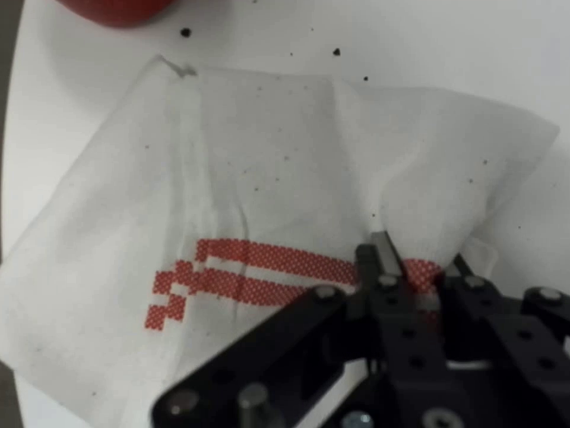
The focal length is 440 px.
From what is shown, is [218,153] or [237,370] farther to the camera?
[218,153]

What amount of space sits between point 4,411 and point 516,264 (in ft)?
3.877

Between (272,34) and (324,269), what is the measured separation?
116 millimetres

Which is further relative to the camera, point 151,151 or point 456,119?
point 151,151

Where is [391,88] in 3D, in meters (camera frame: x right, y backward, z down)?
(0.044, -0.179, -0.052)

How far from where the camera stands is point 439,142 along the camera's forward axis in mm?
159

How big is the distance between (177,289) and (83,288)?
0.047 m

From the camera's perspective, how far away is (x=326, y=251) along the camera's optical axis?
0.564 ft

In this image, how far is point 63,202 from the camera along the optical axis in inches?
8.14

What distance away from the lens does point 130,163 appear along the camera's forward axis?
0.662ft

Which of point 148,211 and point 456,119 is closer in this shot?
point 456,119

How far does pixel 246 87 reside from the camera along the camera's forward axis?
7.75 inches

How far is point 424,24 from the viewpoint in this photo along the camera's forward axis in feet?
0.639

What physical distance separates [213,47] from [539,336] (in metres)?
0.186

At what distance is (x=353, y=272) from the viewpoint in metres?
0.167

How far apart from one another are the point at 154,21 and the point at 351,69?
10.0cm

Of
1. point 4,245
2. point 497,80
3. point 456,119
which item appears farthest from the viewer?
point 4,245

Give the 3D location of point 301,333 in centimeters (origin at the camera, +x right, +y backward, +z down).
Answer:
(0.4, -10.3, 2.8)

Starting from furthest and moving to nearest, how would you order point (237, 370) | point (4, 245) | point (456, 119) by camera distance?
point (4, 245) → point (456, 119) → point (237, 370)

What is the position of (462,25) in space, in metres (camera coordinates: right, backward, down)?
(0.080, -0.191, -0.085)

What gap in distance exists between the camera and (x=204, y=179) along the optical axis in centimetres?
19.2

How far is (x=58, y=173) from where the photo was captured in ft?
0.751

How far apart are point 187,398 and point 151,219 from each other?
0.124m
